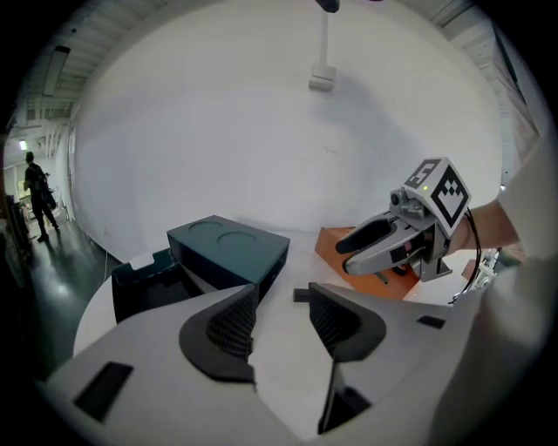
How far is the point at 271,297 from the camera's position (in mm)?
219

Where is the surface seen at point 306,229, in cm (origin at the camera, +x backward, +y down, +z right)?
(-51.1, 3.1, 10.2)

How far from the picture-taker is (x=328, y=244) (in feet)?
1.112

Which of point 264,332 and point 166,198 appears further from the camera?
point 166,198

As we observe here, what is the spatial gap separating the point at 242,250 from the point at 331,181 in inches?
15.12

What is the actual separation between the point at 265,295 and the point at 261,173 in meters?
0.391

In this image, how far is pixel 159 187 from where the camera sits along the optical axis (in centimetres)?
50.9

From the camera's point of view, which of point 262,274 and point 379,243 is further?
point 262,274

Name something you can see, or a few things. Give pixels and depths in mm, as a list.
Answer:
- lipstick (300, 294): 211 mm
- orange box (330, 239): 334 mm
- blue box (229, 247): 232 mm

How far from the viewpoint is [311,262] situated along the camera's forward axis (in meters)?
0.334

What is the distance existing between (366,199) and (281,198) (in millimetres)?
330

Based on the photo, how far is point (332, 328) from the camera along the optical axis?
71 mm

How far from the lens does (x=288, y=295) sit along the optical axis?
22.7cm

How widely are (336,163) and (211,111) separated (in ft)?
1.694

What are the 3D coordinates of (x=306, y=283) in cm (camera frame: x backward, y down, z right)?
(-26.3, 13.2, 5.5)

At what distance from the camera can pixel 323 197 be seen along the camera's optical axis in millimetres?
465

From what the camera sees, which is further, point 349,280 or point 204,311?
point 349,280

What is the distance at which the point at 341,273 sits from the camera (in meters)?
0.289
